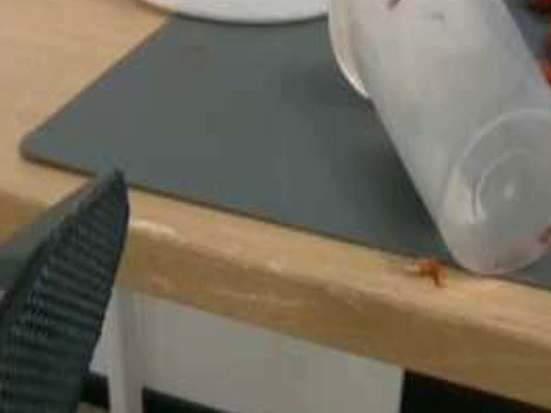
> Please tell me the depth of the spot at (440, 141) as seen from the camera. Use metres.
Roughly 0.248m from the viewpoint.
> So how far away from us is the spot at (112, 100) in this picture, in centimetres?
That's 36.3cm.
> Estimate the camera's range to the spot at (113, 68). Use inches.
It's 15.5in away.
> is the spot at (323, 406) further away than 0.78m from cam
Yes
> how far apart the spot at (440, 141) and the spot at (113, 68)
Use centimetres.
Looks like 21.6cm.
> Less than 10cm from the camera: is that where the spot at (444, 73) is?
No
